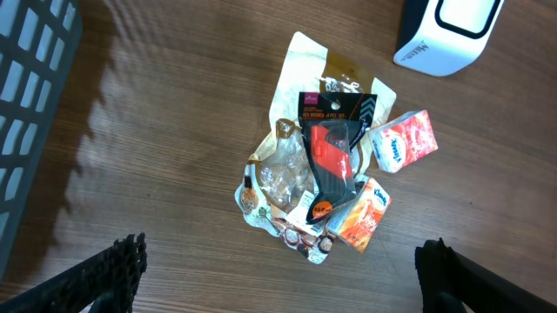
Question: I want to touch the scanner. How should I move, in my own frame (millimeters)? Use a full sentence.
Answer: The fingertips need to go 188 millimeters to the right, 57 millimeters up and 267 millimeters forward.

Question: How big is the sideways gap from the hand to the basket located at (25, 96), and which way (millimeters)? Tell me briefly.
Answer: 186 millimeters to the left or so.

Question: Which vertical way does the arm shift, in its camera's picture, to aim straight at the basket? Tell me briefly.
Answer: Go up to aim at the basket.

